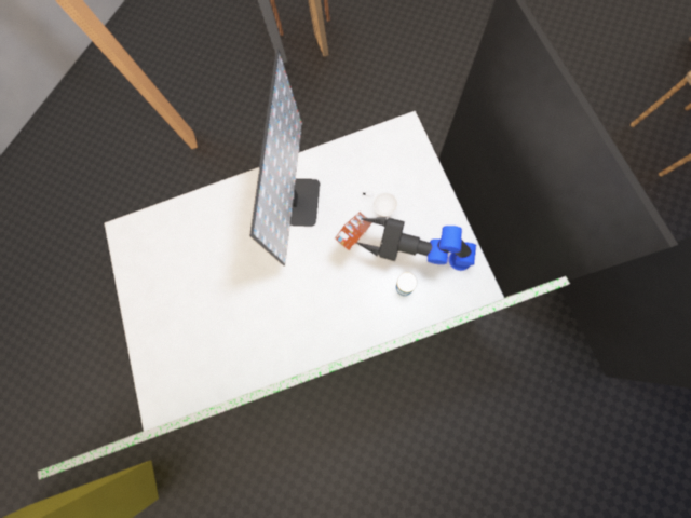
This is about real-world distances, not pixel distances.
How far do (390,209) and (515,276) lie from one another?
74.6 centimetres

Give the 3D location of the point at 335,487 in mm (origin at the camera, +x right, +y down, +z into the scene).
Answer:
(-58, 1283, 1974)

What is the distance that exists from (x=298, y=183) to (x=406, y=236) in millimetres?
570

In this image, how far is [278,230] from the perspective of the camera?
119.6 cm

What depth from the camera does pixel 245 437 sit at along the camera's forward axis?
2071 mm

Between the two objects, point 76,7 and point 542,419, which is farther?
point 542,419

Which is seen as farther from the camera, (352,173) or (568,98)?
(352,173)

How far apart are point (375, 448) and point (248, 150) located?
2117mm

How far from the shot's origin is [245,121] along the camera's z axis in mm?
2585

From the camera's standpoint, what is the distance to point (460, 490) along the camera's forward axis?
1.925 metres

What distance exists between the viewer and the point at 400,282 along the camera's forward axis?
4.206 ft

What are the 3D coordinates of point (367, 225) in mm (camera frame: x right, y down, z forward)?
(81, -125, 1291)

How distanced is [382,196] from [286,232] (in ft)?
1.432

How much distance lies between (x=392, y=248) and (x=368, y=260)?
20.6 centimetres

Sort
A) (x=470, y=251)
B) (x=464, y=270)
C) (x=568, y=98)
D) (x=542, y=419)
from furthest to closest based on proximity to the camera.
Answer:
(x=542, y=419), (x=464, y=270), (x=470, y=251), (x=568, y=98)

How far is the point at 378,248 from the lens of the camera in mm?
1271

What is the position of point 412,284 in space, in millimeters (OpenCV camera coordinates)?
(245, 92, 1277)

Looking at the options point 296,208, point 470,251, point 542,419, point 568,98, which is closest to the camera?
point 568,98

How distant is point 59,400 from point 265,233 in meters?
2.152

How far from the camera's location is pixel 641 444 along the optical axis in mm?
1913

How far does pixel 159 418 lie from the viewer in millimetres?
1338

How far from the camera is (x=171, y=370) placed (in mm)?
1377

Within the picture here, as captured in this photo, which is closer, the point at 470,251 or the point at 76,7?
the point at 470,251
